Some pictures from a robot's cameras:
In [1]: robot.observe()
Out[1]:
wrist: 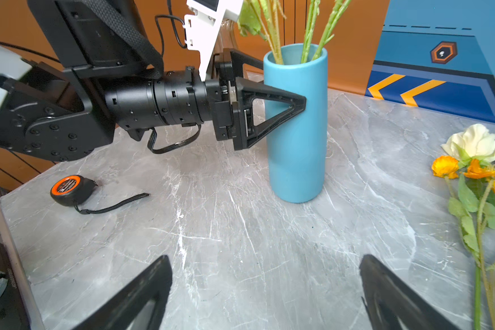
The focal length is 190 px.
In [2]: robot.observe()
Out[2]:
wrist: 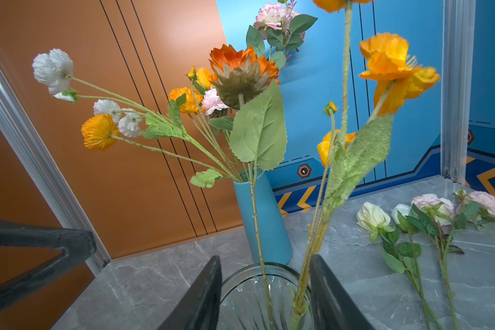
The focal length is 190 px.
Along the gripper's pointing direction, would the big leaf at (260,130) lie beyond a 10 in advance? No.
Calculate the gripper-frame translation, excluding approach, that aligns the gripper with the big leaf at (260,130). Left by 0.1 in, then up by 0.6 in.
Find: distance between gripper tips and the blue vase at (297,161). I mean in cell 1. 7.1 in.
